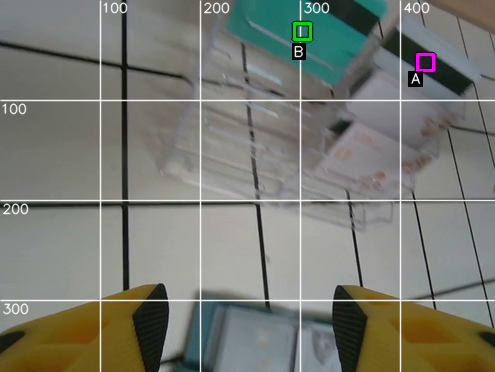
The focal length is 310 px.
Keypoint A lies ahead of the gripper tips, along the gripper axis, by 155 millimeters.
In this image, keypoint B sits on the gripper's right.
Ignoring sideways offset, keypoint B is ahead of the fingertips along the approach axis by 142 millimeters.
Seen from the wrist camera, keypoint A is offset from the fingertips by 120 millimeters to the right.
